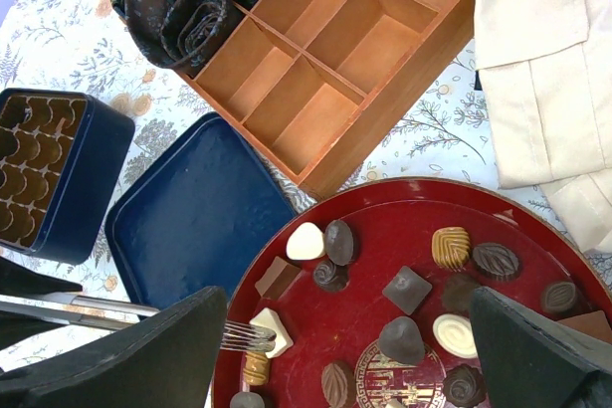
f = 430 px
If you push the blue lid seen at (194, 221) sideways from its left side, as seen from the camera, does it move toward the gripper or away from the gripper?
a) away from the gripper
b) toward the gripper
b
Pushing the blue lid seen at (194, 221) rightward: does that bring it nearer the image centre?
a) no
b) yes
b
